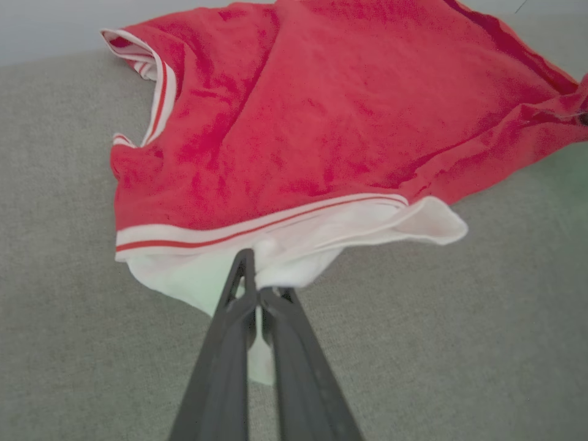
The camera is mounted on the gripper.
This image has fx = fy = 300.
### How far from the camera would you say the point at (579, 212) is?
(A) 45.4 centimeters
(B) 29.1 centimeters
B

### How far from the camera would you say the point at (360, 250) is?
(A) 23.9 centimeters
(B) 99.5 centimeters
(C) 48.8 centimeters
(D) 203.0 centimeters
A

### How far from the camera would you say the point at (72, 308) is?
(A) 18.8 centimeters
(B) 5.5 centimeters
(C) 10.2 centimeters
A

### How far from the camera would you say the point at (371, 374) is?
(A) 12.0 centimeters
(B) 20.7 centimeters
B

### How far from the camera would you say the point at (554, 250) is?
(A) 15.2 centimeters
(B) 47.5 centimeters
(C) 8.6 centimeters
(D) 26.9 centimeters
D

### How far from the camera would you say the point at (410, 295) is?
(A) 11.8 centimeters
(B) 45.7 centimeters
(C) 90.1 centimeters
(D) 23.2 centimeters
D

